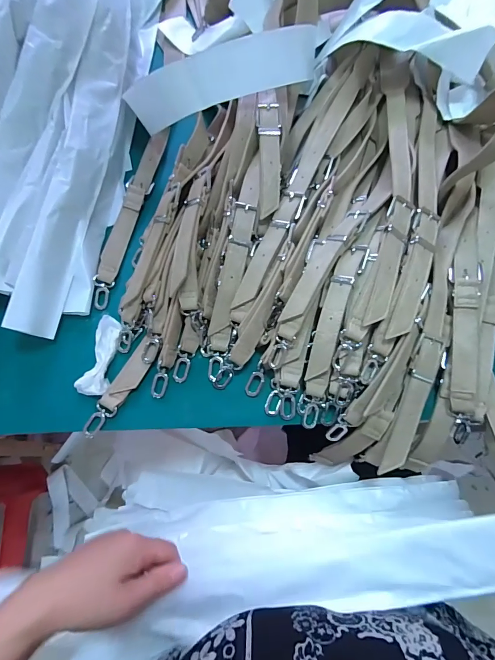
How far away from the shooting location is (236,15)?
556 mm

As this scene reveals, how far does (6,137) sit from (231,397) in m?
0.41

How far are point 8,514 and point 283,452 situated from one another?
0.79 meters

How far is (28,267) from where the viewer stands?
1.342 feet

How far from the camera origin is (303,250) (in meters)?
0.42

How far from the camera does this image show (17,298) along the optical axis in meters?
0.40

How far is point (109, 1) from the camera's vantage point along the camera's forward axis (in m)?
0.51

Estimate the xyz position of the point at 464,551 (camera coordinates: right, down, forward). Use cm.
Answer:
(19.6, 20.0, 31.5)

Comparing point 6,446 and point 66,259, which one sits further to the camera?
point 6,446

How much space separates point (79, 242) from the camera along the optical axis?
0.45 metres

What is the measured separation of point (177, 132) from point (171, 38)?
0.26 metres

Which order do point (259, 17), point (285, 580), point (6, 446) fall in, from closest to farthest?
point (285, 580) → point (259, 17) → point (6, 446)

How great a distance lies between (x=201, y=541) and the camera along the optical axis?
0.36 meters

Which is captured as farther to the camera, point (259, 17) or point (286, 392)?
point (259, 17)

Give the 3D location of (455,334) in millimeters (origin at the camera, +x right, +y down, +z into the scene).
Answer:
(236, 5, 395)

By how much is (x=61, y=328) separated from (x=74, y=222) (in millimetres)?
135

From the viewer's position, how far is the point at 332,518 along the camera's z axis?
0.37m

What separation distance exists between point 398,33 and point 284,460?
65.5 cm

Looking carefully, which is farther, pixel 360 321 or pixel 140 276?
pixel 140 276

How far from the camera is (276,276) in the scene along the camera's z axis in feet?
1.31

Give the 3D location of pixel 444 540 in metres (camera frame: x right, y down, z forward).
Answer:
(0.178, 0.190, 0.314)

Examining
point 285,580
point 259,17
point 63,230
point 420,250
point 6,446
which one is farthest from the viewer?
point 6,446

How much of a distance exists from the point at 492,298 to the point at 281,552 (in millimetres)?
372
